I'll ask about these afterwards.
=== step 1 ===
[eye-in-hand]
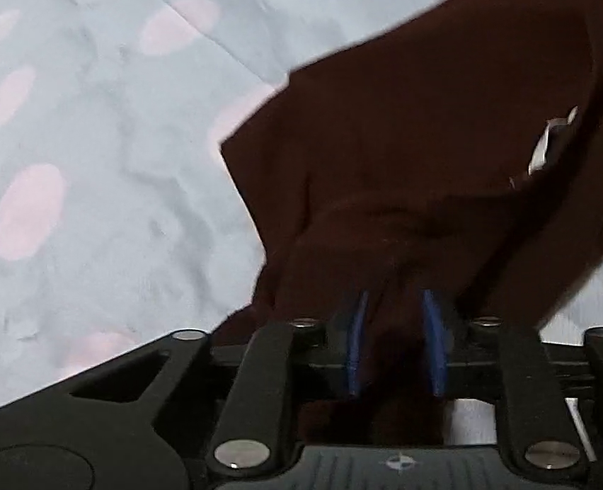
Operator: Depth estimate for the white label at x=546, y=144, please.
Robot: Roughly 23.5 cm
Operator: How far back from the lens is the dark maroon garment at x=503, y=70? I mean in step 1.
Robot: Roughly 27.4 cm
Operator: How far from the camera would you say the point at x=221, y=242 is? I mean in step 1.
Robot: Roughly 28.5 cm
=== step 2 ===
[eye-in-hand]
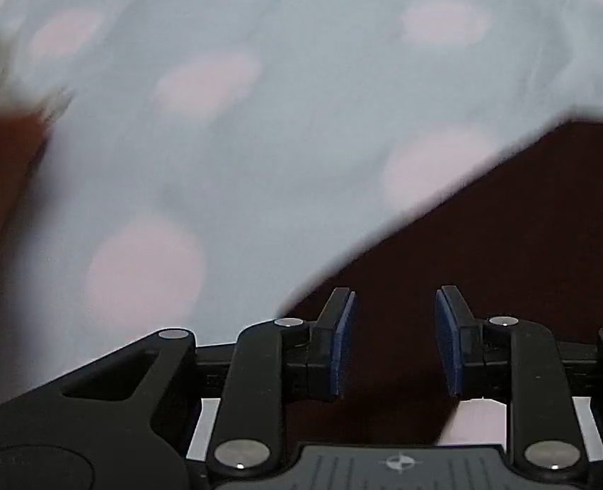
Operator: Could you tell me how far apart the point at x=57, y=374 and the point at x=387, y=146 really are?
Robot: Roughly 23.3 cm
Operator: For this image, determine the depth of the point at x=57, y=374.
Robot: Roughly 26.2 cm
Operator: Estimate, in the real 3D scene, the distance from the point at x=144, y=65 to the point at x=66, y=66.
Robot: Roughly 7.5 cm
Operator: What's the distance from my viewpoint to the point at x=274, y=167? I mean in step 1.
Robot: Roughly 28.2 cm
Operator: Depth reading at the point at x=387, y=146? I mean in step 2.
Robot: Roughly 31.4 cm
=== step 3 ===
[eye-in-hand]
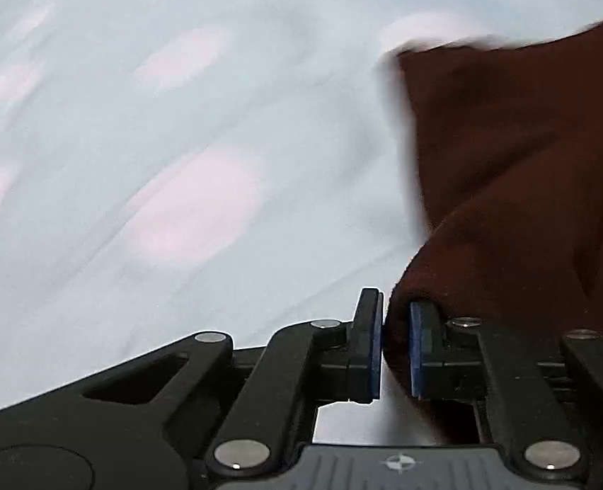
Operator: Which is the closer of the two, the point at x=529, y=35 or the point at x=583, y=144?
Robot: The point at x=583, y=144
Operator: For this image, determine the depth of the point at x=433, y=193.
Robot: Roughly 20.8 cm
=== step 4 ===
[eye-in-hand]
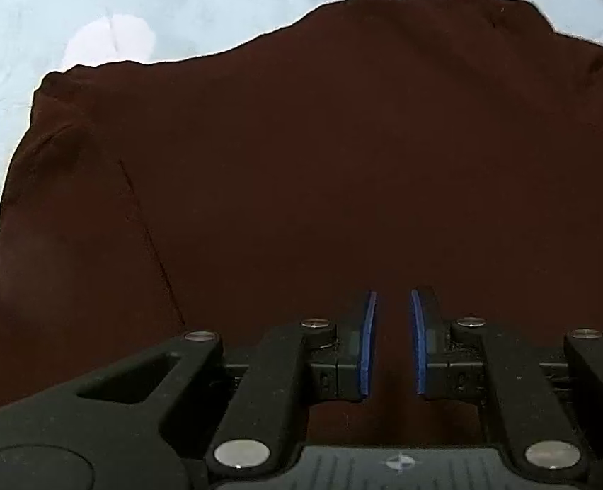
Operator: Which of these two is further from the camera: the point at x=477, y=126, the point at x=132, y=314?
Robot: The point at x=477, y=126
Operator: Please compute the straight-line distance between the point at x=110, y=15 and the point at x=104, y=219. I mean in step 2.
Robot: Roughly 22.2 cm
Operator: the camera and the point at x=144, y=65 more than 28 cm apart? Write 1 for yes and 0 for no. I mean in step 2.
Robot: 1
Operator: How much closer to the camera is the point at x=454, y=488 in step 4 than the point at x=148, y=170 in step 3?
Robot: 21.9 cm
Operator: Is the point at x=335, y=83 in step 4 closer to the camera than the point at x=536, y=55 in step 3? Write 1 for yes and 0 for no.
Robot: 0
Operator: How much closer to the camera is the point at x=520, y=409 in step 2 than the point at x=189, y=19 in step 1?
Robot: 32.0 cm
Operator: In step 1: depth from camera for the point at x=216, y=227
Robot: Roughly 29.0 cm
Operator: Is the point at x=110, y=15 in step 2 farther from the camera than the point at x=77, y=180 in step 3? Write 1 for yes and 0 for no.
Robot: 1
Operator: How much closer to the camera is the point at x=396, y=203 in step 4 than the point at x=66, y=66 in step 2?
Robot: 12.3 cm
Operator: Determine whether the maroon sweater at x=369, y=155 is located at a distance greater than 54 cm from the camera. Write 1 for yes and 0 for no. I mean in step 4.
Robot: 0
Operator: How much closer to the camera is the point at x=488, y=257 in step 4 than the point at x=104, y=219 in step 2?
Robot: 5.8 cm
